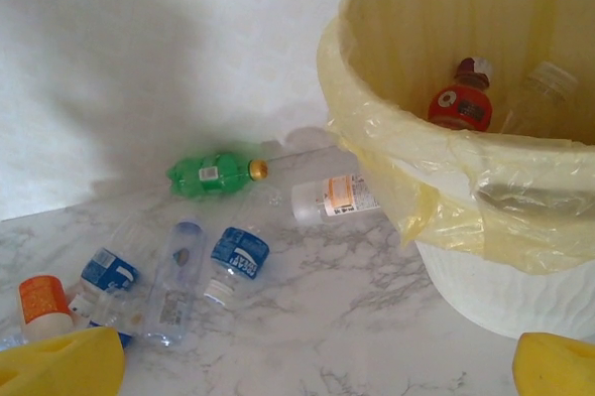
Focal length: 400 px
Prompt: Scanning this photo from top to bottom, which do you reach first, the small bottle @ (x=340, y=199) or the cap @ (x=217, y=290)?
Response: the small bottle

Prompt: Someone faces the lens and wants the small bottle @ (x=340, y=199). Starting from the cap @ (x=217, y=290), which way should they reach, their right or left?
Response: left

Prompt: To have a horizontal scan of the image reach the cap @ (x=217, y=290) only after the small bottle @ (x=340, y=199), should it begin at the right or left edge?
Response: right

